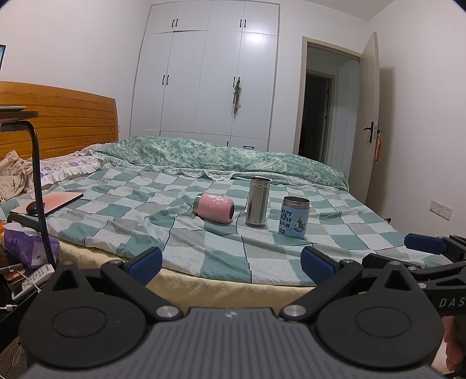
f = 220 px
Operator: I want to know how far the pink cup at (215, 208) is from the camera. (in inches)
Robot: 25.8in
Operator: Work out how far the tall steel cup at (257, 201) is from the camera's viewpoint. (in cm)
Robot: 67.0cm
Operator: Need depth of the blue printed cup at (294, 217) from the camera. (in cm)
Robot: 58.1cm
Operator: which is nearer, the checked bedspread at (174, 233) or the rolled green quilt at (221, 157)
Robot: The checked bedspread
